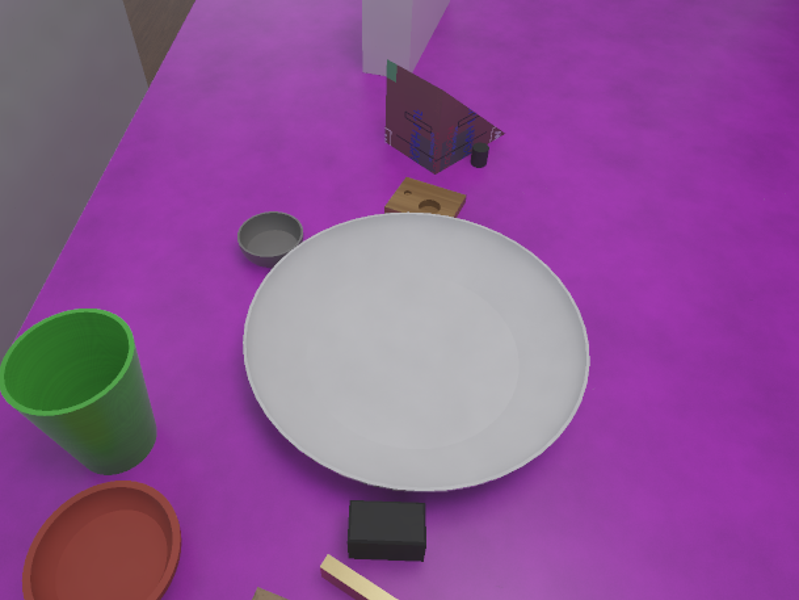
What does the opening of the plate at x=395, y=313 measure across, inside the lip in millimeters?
243mm
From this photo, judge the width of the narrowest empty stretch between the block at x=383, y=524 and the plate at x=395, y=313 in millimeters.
6mm
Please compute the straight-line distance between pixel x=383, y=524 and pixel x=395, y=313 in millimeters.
182mm
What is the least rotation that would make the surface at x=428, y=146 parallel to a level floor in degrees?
90°
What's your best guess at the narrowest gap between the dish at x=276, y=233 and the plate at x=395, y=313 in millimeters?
15mm
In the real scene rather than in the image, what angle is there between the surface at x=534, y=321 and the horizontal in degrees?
29°
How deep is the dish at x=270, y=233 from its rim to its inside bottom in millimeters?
17mm
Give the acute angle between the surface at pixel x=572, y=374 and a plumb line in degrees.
43°
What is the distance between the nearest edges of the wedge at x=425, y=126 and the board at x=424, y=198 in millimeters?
26mm
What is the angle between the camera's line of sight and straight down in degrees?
40°
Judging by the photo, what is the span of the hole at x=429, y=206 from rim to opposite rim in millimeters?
21mm
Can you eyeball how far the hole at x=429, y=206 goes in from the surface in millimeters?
8mm
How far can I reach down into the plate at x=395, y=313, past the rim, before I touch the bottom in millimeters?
32mm
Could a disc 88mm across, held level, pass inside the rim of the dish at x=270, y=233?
No
